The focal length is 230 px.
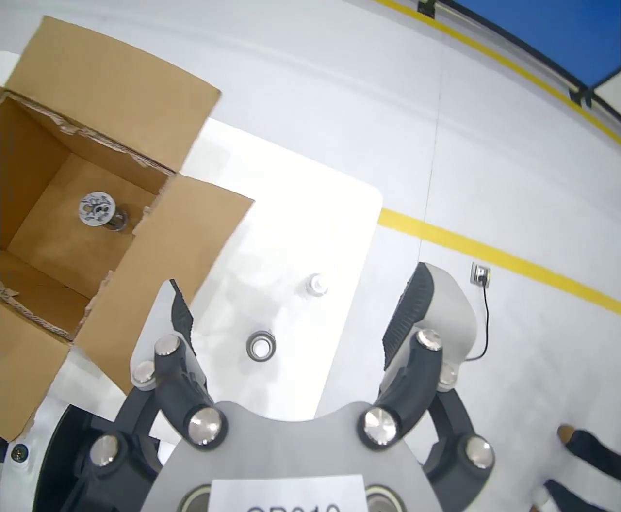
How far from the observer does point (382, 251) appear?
1.10m

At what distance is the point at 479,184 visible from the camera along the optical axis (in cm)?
132.0

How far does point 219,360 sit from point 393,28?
214.5 cm

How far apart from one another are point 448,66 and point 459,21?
0.49 meters

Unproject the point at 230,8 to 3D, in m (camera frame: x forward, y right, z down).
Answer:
(1.301, -0.435, -1.509)

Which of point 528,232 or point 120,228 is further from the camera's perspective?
point 528,232

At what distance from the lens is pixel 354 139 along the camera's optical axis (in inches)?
49.19

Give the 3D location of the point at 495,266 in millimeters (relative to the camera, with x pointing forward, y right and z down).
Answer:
(1207, 1011, 40)

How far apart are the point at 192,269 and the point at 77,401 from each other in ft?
1.17

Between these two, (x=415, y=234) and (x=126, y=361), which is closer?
(x=126, y=361)

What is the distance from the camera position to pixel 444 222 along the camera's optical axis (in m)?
1.24

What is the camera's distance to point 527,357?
1.14m

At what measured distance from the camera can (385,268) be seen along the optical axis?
108.1 cm

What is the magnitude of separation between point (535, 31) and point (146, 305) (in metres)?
2.67

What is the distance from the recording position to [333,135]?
1.24 metres

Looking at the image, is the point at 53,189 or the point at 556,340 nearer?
the point at 53,189

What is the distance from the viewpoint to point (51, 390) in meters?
0.37
